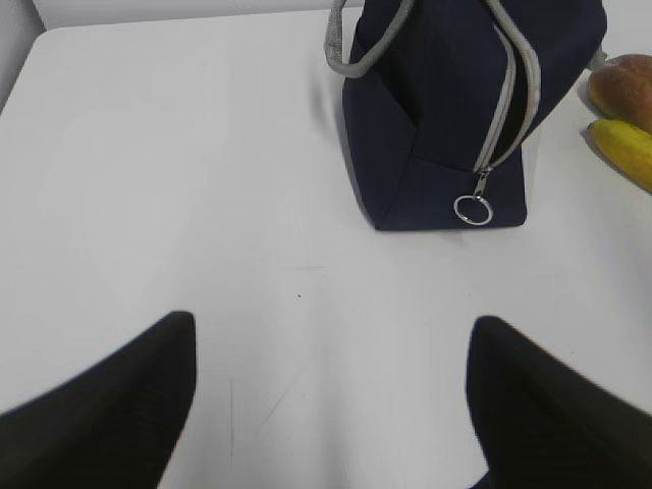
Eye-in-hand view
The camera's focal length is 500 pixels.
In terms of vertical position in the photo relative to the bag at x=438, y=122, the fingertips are further down.
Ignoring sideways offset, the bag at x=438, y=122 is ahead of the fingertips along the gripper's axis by 25.6 centimeters.
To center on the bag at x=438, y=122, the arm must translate right.
